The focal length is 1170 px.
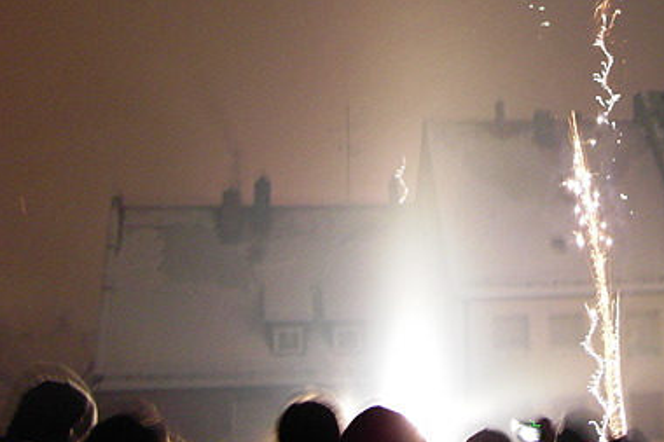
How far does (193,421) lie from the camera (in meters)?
31.5

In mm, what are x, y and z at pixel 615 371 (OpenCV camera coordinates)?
(7431, 3957, 30445)

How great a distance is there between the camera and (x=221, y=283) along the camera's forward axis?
3382 cm

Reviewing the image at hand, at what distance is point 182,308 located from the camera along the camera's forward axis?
108ft

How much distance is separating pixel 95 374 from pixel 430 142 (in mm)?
11149

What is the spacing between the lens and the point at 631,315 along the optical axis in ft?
102

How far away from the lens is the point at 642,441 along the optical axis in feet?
24.2

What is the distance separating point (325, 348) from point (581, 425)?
25.4 m

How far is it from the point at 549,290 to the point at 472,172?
444 cm

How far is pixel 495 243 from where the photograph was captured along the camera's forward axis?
31.9 meters

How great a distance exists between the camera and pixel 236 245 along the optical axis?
115 feet

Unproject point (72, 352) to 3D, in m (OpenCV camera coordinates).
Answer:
(-10.27, 5.17, 48.73)

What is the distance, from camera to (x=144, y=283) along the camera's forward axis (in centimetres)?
3367

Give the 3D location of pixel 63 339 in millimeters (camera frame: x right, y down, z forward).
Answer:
(-10605, 4676, 48668)

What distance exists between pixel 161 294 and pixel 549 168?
11.6m

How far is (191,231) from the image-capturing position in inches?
1378

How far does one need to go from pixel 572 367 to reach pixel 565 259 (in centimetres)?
296

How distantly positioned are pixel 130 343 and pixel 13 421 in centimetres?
2694
